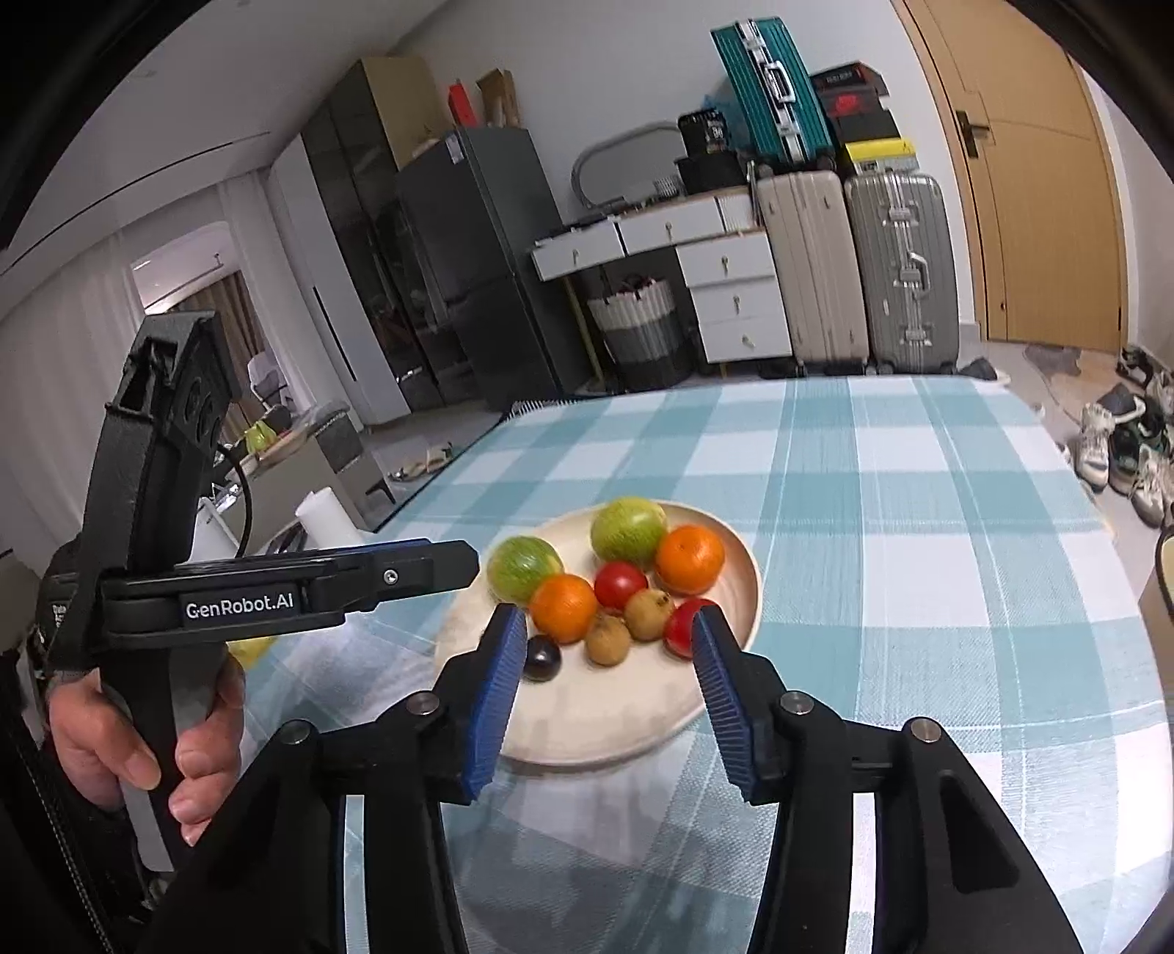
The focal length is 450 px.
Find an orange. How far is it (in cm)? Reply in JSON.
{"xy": [690, 555], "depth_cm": 25.2}
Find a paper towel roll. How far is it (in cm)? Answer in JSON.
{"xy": [323, 518], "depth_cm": 58.5}
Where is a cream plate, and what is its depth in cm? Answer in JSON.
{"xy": [588, 717], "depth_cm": 21.6}
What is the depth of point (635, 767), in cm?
18.8
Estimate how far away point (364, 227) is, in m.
1.986
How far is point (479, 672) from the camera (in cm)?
8.9
